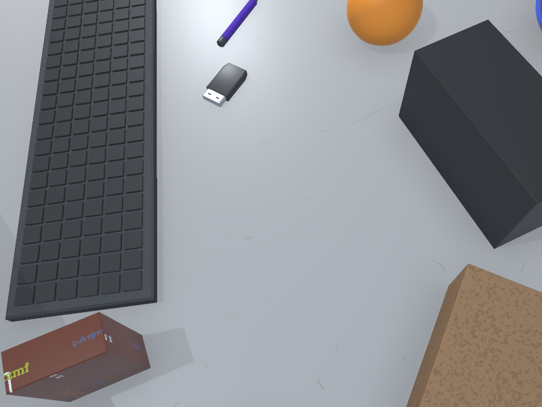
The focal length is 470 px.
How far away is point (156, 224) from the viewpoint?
0.44 m

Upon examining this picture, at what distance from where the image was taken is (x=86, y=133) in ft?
1.58

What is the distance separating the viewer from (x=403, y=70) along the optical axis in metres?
0.50

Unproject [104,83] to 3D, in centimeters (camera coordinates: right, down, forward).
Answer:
(-17.7, -12.8, 50.6)

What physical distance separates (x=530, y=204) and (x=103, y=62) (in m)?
0.44

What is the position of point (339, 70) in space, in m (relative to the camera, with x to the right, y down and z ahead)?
(0.072, -0.142, 0.505)

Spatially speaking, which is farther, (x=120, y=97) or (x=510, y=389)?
(x=120, y=97)

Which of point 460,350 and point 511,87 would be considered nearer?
point 460,350

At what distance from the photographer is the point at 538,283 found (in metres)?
0.39

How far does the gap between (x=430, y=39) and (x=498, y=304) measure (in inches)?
12.14

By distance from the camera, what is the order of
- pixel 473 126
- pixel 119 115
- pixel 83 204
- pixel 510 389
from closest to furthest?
pixel 510 389, pixel 473 126, pixel 83 204, pixel 119 115

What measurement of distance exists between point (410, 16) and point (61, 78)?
370 millimetres

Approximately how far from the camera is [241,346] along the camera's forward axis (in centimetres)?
39.0

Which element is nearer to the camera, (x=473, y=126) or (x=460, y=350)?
(x=460, y=350)

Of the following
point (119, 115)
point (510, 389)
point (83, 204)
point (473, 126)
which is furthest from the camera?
point (119, 115)

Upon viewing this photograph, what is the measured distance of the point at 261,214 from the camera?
17.35 inches

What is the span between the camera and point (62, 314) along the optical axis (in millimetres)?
412

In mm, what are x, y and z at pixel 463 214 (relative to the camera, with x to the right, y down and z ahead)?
(171, 9, 422)

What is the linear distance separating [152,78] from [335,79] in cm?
19.5

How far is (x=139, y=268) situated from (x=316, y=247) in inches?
6.16

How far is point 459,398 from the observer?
0.30 metres

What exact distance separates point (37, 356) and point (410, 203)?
0.32 metres

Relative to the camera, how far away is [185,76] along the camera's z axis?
521 millimetres
